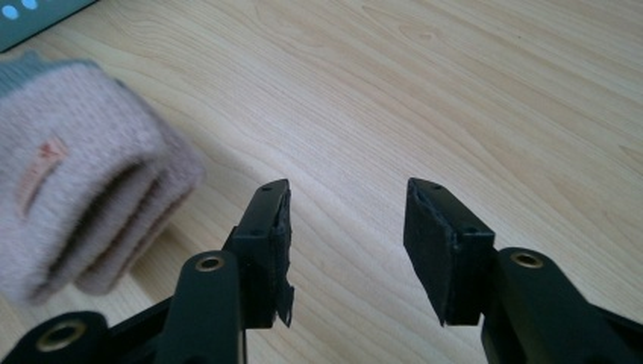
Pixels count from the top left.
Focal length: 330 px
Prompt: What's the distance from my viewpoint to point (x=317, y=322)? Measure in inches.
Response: 6.6 in.

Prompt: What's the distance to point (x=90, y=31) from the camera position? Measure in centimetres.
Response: Roughly 27.0 cm.

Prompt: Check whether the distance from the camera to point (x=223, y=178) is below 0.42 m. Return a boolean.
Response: true

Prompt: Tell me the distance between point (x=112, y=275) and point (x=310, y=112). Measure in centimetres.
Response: It comes to 15.0 cm.

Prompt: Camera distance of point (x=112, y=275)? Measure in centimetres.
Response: Estimated at 14.9 cm.

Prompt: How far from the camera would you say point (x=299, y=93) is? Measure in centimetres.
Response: That's 24.0 cm.

